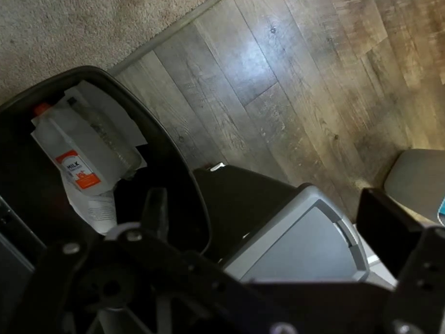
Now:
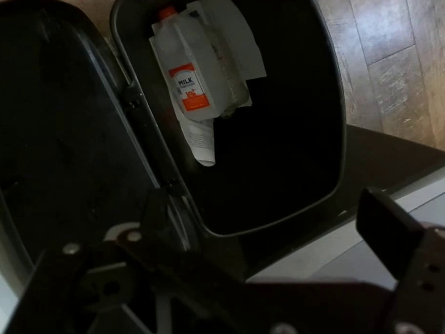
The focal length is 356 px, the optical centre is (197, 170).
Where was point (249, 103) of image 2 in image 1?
[144, 164]
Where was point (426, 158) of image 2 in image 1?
[277, 197]
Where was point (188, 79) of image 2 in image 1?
[75, 163]
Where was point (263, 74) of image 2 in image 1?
[145, 142]
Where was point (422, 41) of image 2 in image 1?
[283, 77]
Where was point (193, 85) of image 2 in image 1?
[80, 167]
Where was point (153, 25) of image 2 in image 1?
[32, 120]
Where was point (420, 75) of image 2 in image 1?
[290, 105]
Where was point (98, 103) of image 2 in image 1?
out of view
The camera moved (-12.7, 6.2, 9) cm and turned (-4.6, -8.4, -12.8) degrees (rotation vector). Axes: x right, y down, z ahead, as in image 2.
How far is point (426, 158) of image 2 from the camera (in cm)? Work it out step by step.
Match in image 1: (277, 197)
Lens distortion: small
With the camera's turn undone = (277, 197) rotated by (4.6, 8.4, 12.8) degrees = (328, 193)
Shift in x = 328 - 426 = -98 px
Pixels from centre = 328 - 197 = 131 px
Depth = (focal length × move right - pixels from centre × move ahead) / shift = (356 × (-12.7) - 131 × 9) / (-98) = (-4521.2 - 1179) / (-98) = -5700.2 / (-98) = 58.2 cm
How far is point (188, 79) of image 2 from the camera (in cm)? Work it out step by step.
Match in image 1: (75, 163)
Lens distortion: small
With the camera's turn undone = (75, 163) rotated by (4.6, 8.4, 12.8) degrees = (137, 115)
Shift in x = 137 - 188 = -51 px
Pixels from centre = 137 - 197 = -60 px
Depth = (focal length × move right - pixels from centre × move ahead) / shift = (356 × (-12.7) - (-60) × 9) / (-51) = (-4521.2 - (-540)) / (-51) = -3981.2 / (-51) = 78.1 cm
